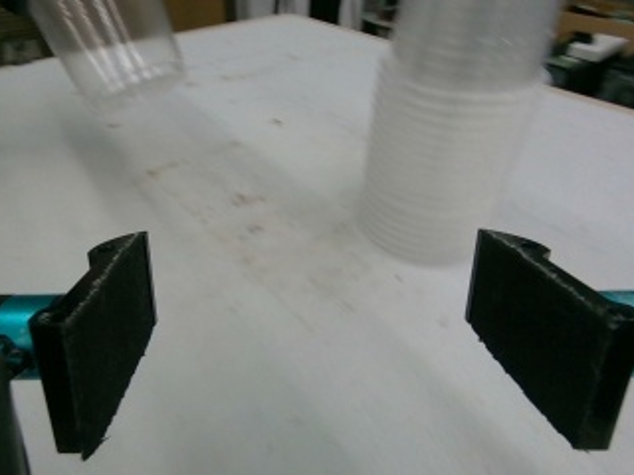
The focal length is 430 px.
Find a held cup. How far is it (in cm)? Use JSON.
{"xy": [107, 46], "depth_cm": 18.9}
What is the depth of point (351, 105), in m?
0.378
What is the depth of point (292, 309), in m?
0.200
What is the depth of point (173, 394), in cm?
16.6
